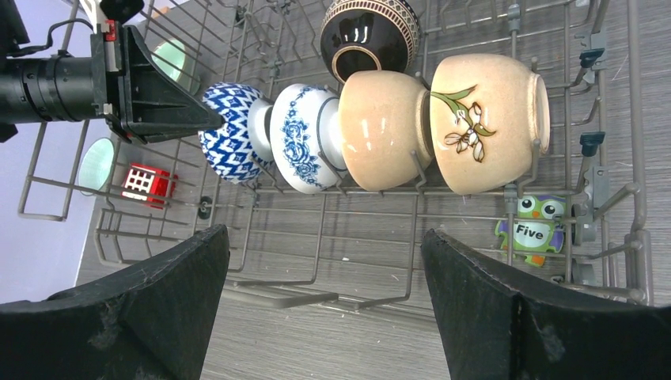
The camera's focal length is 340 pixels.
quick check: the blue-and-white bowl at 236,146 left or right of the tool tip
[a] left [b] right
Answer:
[a]
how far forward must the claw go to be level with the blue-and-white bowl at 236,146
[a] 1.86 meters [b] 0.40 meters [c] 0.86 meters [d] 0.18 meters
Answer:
[d]
